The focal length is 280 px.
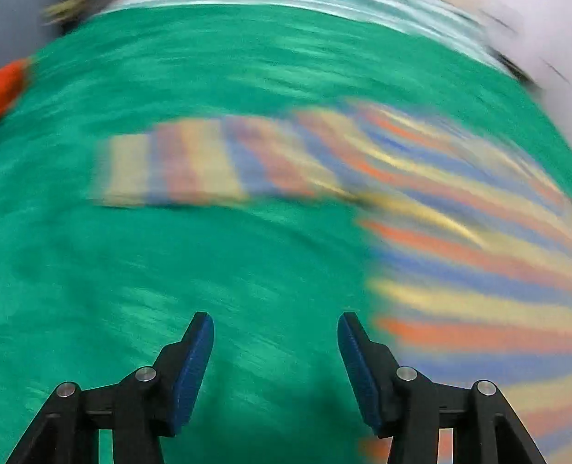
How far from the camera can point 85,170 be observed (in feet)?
0.784

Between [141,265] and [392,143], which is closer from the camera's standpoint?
[141,265]

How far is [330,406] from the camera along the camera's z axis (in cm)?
15.4

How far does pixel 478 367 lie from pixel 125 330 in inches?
10.64

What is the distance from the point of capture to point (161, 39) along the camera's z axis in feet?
1.621

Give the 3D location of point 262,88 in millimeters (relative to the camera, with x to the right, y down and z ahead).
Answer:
(-30, -199, 358)

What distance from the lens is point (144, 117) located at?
298 mm

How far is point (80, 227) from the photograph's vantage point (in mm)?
201

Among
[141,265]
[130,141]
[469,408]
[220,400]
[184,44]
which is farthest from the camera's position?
[184,44]

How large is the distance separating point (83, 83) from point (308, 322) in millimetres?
531

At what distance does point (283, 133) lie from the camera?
29.8 cm

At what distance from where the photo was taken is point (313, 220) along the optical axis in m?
0.235

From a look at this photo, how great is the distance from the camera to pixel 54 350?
5.52 inches

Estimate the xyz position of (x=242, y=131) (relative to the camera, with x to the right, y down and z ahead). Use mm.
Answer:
(-46, -109, 293)

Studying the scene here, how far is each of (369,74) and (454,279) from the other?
396 mm

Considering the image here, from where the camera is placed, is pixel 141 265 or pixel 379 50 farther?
pixel 379 50

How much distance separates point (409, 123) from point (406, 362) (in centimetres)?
30.4

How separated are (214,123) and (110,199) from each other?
14.2 centimetres

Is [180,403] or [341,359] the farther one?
[341,359]

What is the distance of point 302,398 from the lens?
0.510 feet

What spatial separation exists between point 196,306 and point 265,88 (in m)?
0.307

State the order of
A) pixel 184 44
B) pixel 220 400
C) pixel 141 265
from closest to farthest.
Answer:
pixel 220 400
pixel 141 265
pixel 184 44

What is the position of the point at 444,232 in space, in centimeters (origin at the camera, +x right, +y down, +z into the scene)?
(15.2, 0.0, 24.4)
